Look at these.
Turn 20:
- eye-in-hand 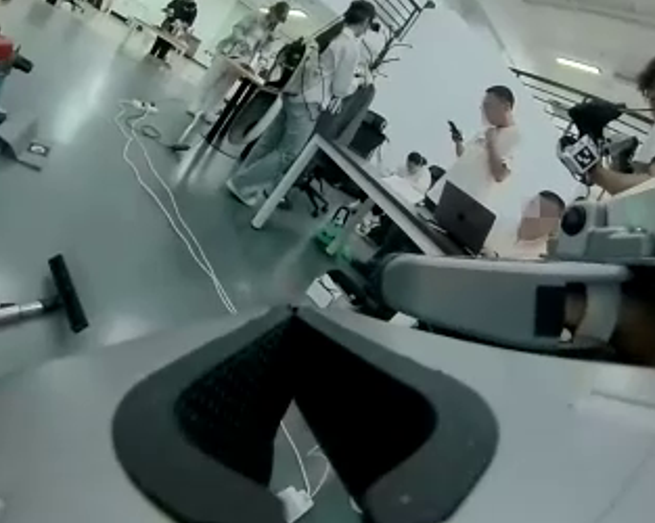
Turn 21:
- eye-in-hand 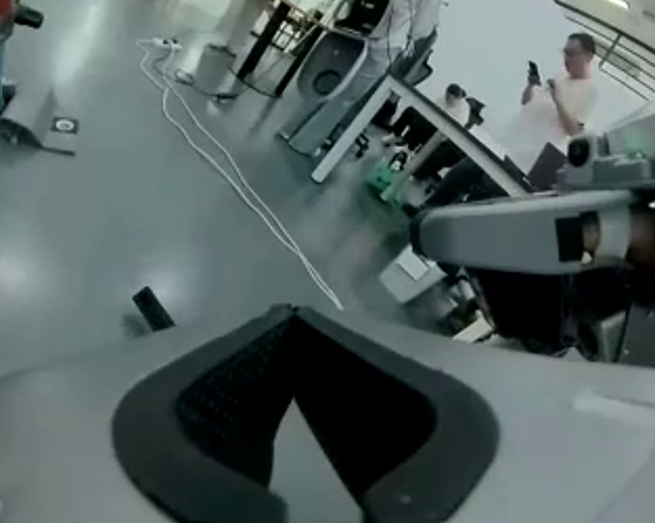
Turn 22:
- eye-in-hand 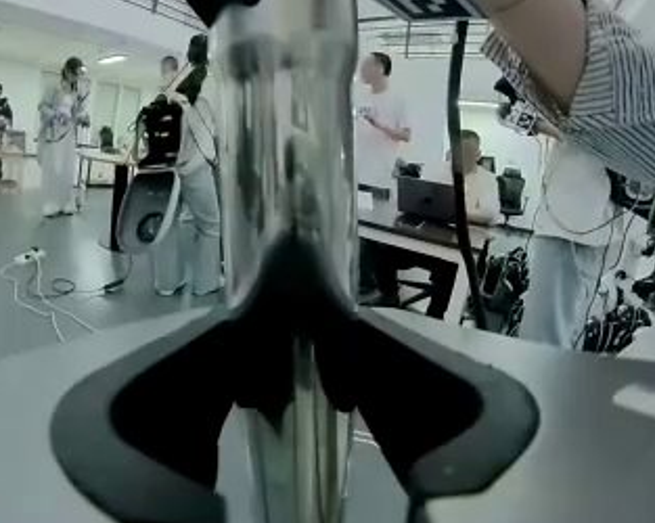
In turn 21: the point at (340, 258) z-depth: 147.4 centimeters
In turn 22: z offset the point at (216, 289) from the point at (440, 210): 65.9 centimeters
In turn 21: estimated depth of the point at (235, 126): 164.0 centimeters
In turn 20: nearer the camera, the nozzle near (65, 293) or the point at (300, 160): the nozzle near (65, 293)
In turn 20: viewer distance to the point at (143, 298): 106.6 centimeters
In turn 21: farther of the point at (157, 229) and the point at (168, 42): the point at (168, 42)
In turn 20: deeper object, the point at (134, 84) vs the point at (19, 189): the point at (134, 84)
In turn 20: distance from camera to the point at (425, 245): 116.5 centimeters
